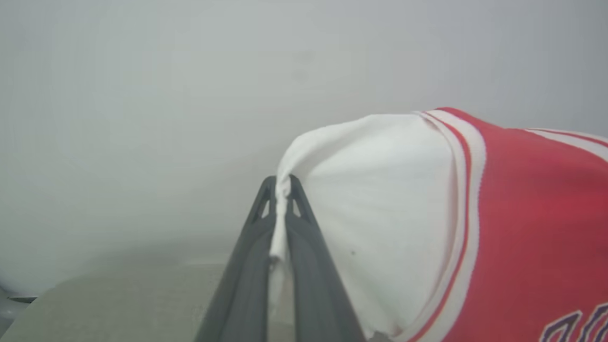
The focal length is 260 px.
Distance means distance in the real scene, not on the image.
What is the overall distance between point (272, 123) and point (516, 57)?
0.374 meters

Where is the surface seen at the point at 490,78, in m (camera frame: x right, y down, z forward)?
(0.280, -0.139, 0.390)

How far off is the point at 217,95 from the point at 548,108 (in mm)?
532

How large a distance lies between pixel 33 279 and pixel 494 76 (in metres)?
1.002

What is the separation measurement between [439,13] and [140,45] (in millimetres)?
408

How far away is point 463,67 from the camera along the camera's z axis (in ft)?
1.245

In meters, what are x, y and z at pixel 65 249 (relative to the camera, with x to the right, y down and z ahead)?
(-0.505, 0.167, 0.507)

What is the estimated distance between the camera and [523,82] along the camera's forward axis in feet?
1.298

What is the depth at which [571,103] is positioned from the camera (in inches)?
16.45

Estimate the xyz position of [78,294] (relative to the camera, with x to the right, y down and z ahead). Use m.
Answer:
(-0.312, 0.173, 0.332)

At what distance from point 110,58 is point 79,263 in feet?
1.454

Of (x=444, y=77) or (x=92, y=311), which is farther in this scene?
(x=444, y=77)

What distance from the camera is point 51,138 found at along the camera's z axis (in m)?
0.404

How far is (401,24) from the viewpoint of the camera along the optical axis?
0.344 m

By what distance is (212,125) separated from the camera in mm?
408

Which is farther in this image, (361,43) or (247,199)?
(247,199)

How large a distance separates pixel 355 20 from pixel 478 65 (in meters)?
0.197

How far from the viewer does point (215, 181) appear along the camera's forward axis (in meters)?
0.466

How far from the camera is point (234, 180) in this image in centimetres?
46.6

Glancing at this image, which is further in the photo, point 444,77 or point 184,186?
point 184,186

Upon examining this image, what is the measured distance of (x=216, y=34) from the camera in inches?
13.26
